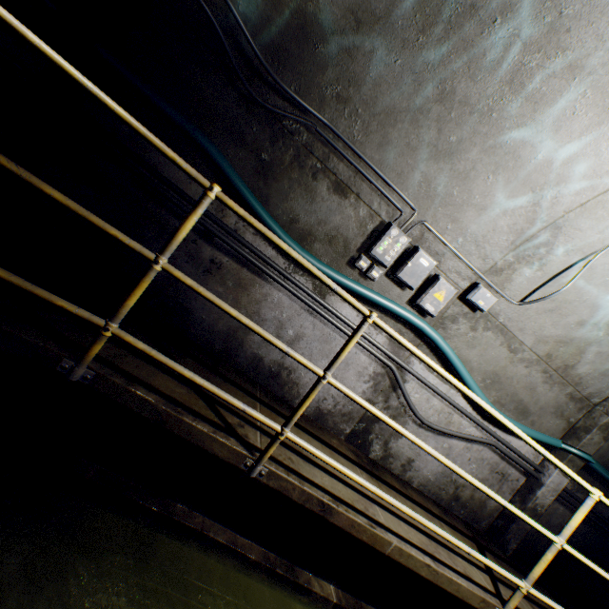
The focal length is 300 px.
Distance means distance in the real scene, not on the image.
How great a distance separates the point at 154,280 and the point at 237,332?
38.0 inches

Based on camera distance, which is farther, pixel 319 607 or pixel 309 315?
pixel 309 315

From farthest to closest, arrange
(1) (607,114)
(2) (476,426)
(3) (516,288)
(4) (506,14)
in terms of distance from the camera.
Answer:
(2) (476,426) > (3) (516,288) > (1) (607,114) > (4) (506,14)

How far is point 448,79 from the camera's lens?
2.57 metres

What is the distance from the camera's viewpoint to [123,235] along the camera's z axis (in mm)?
1603

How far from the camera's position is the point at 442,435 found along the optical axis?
151 inches

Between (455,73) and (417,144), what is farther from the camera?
(417,144)

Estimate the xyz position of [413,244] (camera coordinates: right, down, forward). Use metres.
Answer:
(1.20, -0.66, 3.35)

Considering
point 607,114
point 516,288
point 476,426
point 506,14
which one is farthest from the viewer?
point 476,426

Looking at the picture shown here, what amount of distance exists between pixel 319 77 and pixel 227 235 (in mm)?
1651

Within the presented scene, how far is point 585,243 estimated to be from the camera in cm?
306

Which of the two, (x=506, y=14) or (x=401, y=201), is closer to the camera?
(x=506, y=14)

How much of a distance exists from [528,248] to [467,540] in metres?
3.31

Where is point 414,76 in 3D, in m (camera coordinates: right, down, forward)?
(0.94, -1.96, 2.62)

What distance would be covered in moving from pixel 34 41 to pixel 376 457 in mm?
4369

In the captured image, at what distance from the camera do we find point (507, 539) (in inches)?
155

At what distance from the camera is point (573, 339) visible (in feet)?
12.0

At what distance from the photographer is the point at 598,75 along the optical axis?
2230 millimetres

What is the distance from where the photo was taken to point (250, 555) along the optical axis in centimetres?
225

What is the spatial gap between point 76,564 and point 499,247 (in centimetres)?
431

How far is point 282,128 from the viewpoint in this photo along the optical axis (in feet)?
9.53

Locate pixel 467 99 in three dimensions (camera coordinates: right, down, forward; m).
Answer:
(1.41, -1.77, 2.62)

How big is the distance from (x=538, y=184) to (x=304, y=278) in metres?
2.39
